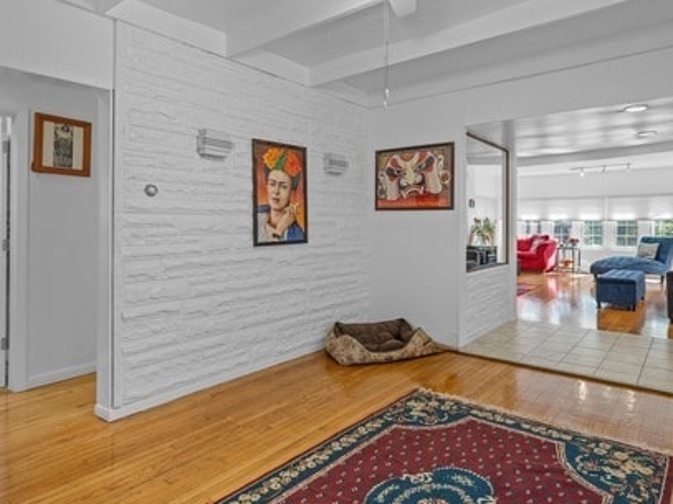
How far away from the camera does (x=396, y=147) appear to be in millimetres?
4909

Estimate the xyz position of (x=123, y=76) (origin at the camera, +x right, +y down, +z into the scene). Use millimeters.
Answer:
(-1415, -1188, 3163)

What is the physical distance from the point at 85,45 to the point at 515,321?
509 cm

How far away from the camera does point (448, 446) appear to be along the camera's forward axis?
2549mm

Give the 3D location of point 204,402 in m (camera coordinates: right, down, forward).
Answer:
(-0.93, 1.08, 3.46)

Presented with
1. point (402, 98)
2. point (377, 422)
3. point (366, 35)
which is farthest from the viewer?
point (402, 98)

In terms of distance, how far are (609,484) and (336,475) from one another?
4.34ft

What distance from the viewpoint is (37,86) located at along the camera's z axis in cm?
384

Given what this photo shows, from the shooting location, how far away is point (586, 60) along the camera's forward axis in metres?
3.50

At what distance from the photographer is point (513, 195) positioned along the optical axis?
5.61m

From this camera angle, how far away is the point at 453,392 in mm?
3379

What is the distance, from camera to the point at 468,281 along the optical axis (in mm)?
4628

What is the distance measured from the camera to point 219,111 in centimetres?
371

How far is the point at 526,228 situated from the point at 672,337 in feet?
26.0

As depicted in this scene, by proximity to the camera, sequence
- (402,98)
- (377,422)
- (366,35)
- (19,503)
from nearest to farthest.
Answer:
(19,503), (377,422), (366,35), (402,98)

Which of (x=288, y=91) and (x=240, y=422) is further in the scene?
(x=288, y=91)

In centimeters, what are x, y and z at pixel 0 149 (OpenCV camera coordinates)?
(-266, -83, 390)

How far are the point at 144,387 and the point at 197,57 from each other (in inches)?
97.0

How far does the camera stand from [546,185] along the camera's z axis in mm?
11510

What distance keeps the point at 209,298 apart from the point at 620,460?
9.67ft

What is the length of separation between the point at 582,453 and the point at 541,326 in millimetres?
3061

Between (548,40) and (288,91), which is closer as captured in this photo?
(548,40)

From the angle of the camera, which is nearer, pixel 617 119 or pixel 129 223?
pixel 129 223
